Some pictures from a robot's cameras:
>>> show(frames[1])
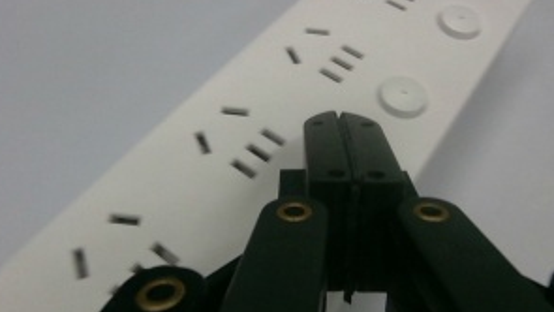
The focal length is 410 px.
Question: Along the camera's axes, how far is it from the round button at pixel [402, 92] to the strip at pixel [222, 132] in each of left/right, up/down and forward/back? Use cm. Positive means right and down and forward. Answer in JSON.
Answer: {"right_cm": -5.3, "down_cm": 1.3, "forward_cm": -0.8}

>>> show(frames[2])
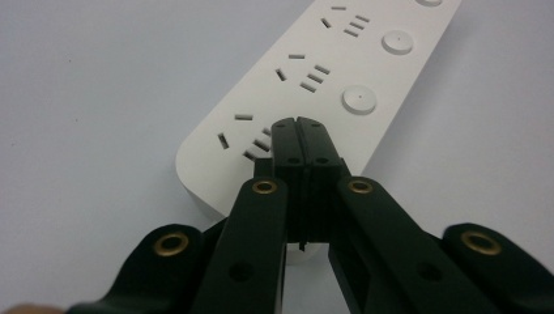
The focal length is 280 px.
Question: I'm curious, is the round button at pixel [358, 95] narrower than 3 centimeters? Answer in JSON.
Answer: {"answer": true}

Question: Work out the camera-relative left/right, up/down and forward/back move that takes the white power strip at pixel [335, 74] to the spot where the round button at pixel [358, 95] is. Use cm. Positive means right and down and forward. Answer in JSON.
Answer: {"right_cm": 0.9, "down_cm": 1.2, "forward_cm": -0.8}

